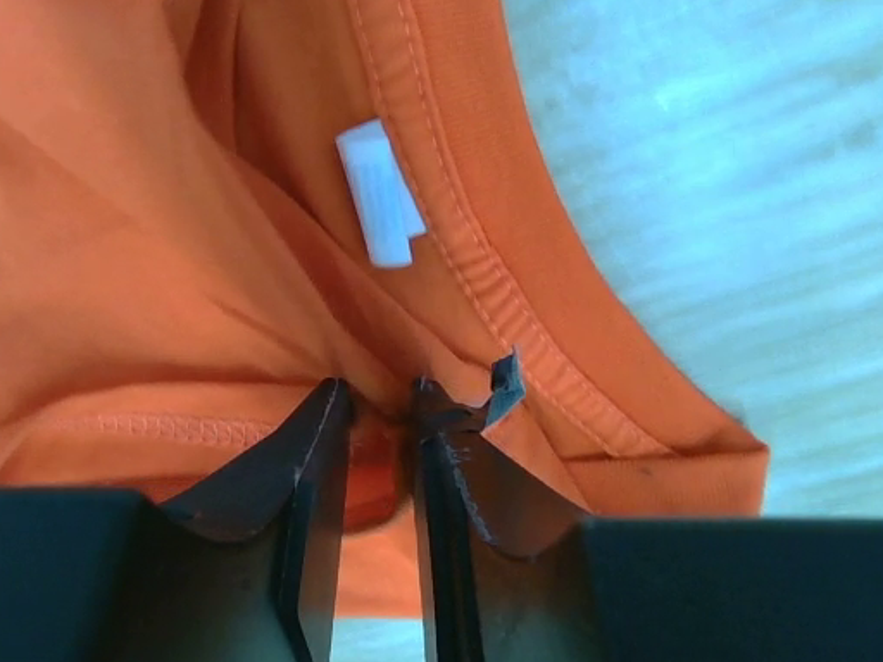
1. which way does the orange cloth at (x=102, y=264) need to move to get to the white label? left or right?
right
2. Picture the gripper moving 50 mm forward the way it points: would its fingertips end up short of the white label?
no
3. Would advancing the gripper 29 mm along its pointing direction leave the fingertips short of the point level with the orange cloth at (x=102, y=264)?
no
